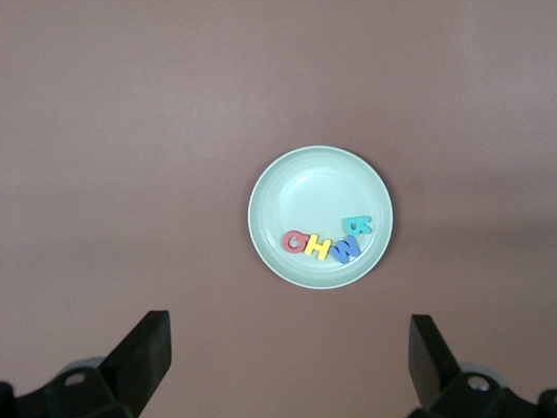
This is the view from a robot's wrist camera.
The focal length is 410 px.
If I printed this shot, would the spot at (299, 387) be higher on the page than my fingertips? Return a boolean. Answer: False.
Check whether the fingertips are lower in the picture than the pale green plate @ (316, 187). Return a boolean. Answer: True.
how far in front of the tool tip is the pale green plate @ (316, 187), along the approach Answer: 41.5 cm.
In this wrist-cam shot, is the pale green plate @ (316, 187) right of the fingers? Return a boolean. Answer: True
